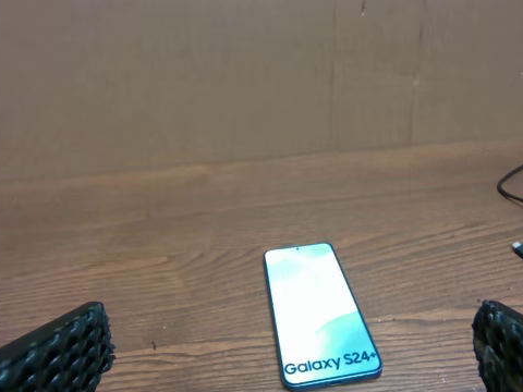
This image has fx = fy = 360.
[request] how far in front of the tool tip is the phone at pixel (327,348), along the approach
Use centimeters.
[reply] Approximately 12.4cm
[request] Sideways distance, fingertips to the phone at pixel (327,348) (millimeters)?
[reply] 37mm to the right
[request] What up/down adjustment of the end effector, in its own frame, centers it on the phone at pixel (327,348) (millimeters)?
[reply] 156mm down
